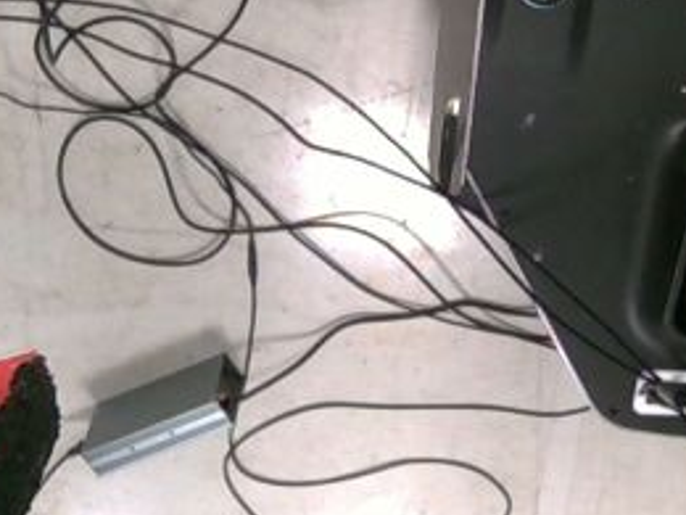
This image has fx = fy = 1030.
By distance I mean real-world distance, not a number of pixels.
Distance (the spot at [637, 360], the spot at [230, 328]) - 64.7 centimeters
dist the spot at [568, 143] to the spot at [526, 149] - 4.1 centimeters
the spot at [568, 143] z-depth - 97.0 centimeters
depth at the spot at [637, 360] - 104.3 centimeters
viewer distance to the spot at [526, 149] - 97.2 centimeters
